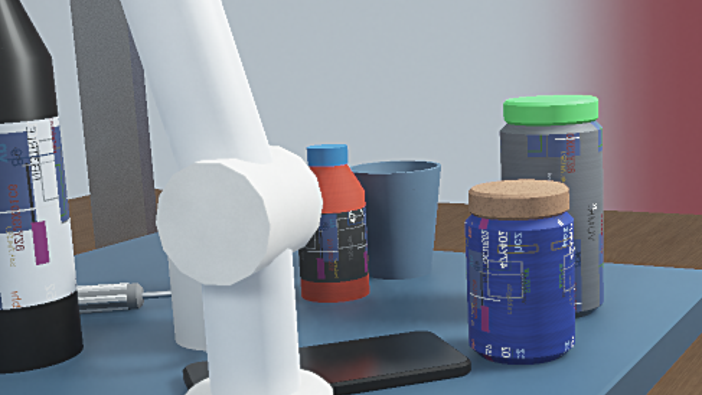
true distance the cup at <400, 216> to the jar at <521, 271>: 0.23 m
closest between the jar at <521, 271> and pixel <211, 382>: Pixel <211, 382>
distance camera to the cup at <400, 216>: 0.82 m
